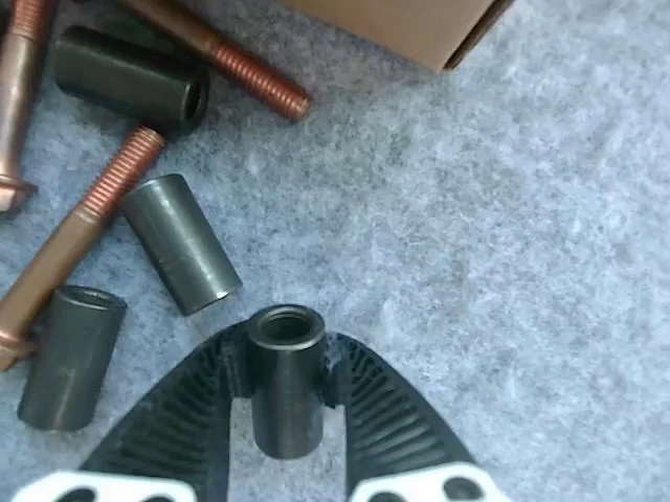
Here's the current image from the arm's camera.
The distance between the lens and the spot at (64, 411) is 12 centimeters.
Depth comparison of the spot at (519, 48) and the dark sleeve at (285, 402): the farther is the spot at (519, 48).
Looking through the camera, the spot at (526, 358) is about 13 centimeters away.
Between the spot at (310, 281) and the dark sleeve at (285, 402), the distance is 4 centimeters.
Straight-line distance, the spot at (406, 217) to the spot at (525, 138): 4 centimeters.
Relative to the camera, the spot at (310, 281) sits at a depth of 13 centimeters.
Going straight from the spot at (530, 178) to the spot at (519, 48) covers 4 centimeters.
The spot at (525, 138) is at a depth of 13 centimeters.
